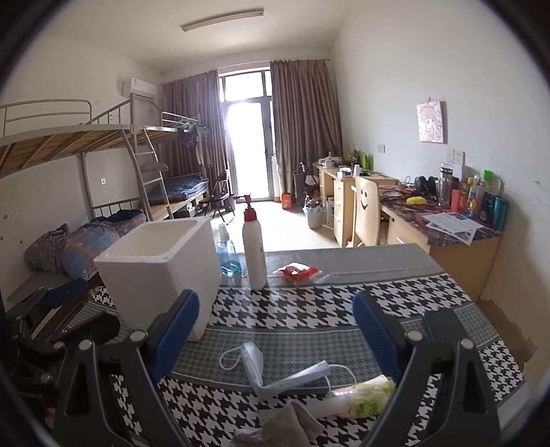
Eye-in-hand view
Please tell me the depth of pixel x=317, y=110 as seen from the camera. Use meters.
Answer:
3.3
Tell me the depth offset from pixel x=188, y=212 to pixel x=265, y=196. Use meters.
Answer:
1.0
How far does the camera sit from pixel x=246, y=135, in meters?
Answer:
3.6
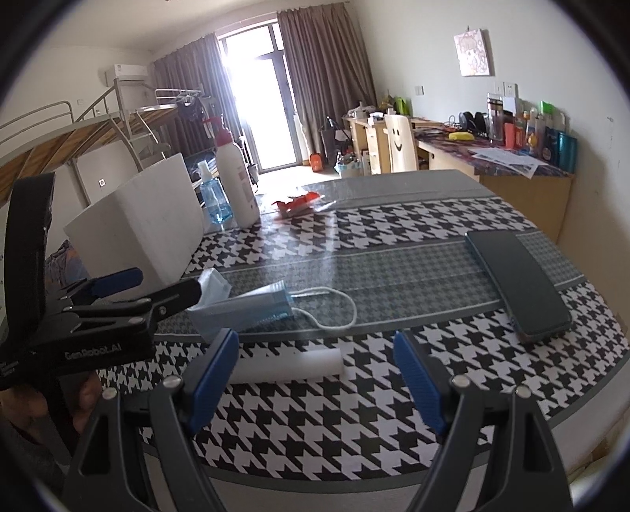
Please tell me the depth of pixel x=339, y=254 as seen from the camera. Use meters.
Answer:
0.3
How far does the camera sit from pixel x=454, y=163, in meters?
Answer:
0.6
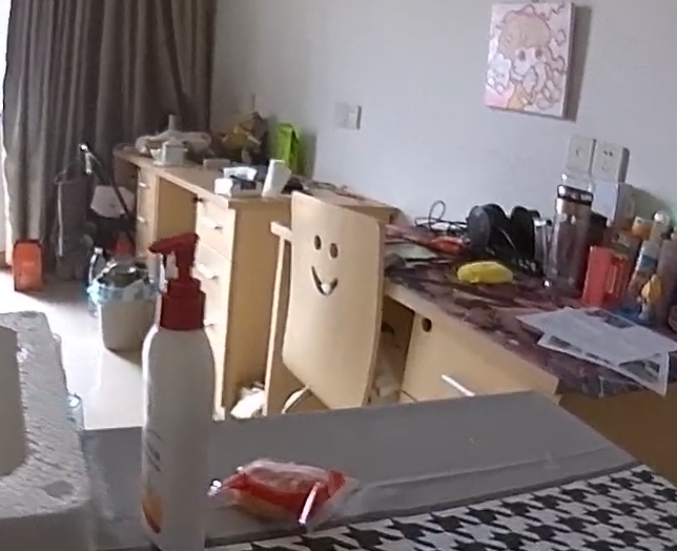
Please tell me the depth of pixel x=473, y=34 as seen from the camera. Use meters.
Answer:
1.8
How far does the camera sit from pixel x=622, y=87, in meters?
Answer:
1.4
